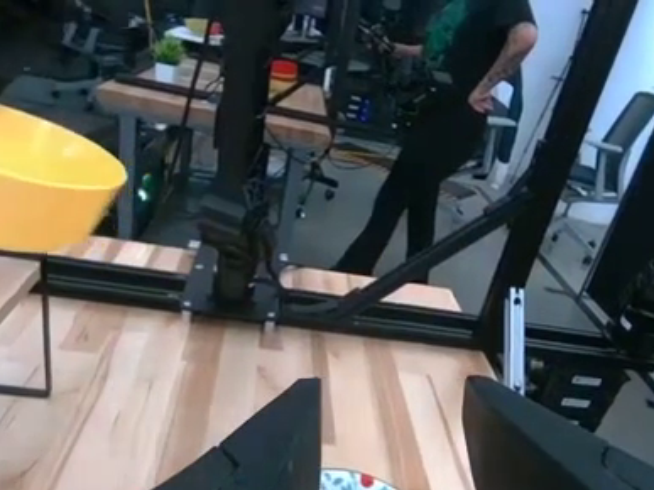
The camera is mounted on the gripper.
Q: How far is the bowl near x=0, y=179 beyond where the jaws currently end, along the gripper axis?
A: Around 0.163 m
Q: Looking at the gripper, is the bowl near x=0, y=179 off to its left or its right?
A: Left
